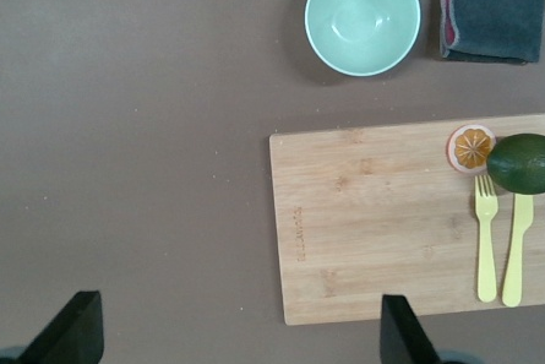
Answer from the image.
Q: Sideways, where's the wooden cutting board @ (376, 217) compared to the fingertips?
Options: 13.2 cm left | 13.2 cm right
A: 13.2 cm right
Q: How far in the gripper's pointing direction does the bowl @ (363, 14) lie beyond the fingertips?
Options: 37.9 cm | 15.2 cm | 24.0 cm
A: 37.9 cm
Q: How far forward must the end effector still travel before its fingertips draw even with the wooden cutting board @ (376, 217)?
Options: 20.9 cm | 38.9 cm
A: 38.9 cm
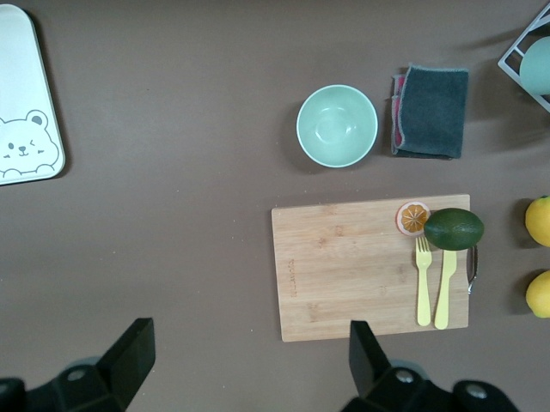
Q: Sideways, where's the wooden cutting board @ (346, 266) compared to the fingertips?
Options: 13.2 cm right | 13.2 cm left
A: 13.2 cm right
Q: How far in the gripper's pointing direction does the wooden cutting board @ (346, 266) lie beyond the fingertips?
Options: 77.6 cm | 38.9 cm
A: 38.9 cm
Q: How far forward must the end effector still travel before its fingertips draw even with the bowl @ (337, 124)?
Options: 37.9 cm | 78.4 cm
A: 37.9 cm
